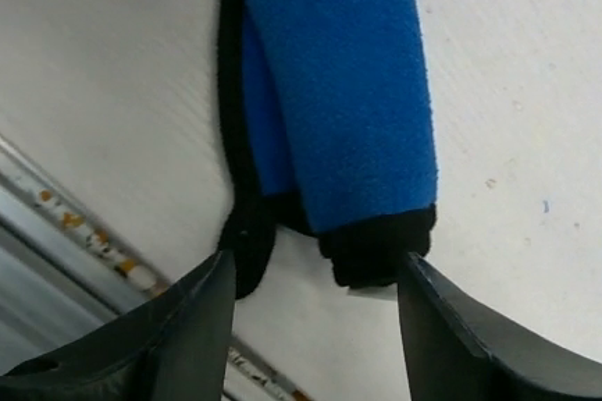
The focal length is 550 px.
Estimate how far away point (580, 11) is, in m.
0.24
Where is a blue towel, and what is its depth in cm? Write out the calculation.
Location: (334, 119)
Endpoints: (219, 73), (424, 69)
Span in pixels = sqrt((424 - 219)**2 + (73 - 69)**2) = 205 px
Actual span ~ 7.1 cm
Distance = focal length * actual span / span in pixels = 550 * 7.1 / 205 = 19.0 cm
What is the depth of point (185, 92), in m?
0.19
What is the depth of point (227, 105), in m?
0.19
